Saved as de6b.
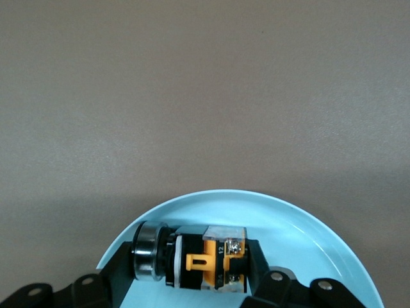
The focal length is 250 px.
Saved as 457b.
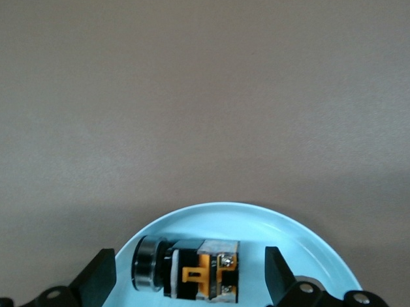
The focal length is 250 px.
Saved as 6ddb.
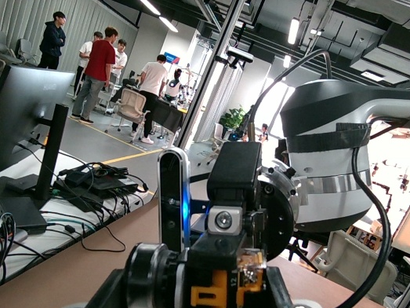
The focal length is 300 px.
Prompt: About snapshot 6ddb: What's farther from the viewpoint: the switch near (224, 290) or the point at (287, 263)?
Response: the point at (287, 263)

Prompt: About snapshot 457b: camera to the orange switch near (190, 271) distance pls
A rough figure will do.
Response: about 14cm

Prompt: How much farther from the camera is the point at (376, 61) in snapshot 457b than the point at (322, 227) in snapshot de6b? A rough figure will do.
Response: 3cm

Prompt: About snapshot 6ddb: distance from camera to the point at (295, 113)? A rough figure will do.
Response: about 37cm

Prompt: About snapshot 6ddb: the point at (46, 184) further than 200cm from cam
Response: no

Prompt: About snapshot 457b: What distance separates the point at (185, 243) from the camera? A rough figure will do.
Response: about 16cm

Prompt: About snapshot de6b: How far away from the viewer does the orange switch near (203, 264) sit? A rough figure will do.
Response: about 13cm

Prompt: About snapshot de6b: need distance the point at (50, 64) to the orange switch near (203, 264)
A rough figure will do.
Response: about 19cm

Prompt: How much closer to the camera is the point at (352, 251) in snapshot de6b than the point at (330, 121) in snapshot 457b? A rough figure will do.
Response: 4cm

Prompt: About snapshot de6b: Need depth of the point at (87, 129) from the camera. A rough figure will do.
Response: about 18cm

